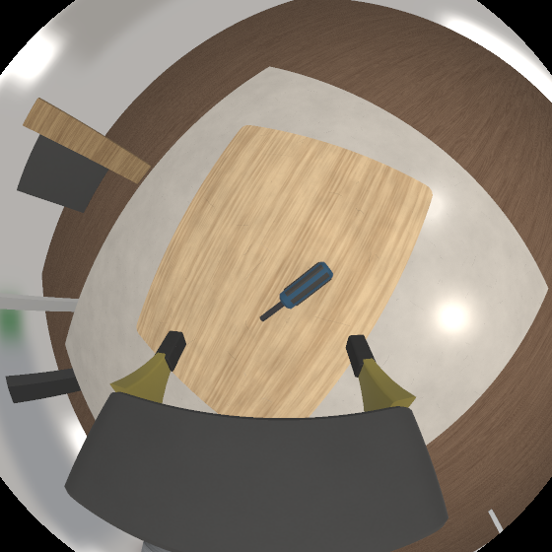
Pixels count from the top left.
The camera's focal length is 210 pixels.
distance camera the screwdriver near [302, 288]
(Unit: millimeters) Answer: ~233 mm
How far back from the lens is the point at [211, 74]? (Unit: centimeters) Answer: ~162.3 cm
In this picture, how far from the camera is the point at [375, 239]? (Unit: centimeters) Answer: ~23.6 cm
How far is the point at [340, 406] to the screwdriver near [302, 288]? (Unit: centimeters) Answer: ~16.2 cm
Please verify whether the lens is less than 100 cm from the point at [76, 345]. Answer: Yes
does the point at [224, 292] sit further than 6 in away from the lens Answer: Yes
